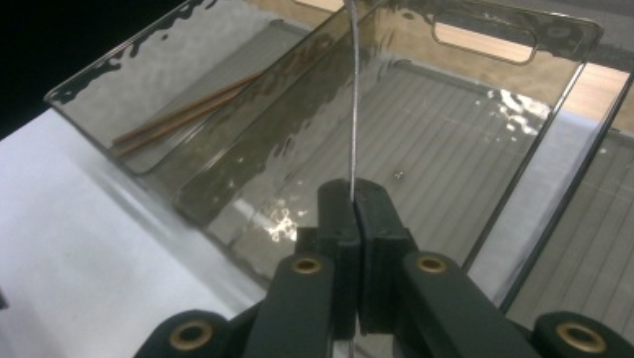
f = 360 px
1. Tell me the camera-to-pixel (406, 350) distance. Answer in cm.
About 6.9 cm from the camera.
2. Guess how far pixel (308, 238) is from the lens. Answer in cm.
Around 8.4 cm.
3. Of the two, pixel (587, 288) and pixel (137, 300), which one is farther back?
Pixel (137, 300) is farther.
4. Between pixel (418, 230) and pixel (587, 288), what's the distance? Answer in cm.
My estimate is 10.4 cm.
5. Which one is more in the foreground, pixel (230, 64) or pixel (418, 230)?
Pixel (418, 230) is closest.
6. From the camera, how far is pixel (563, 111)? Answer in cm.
I'd say 29.2 cm.
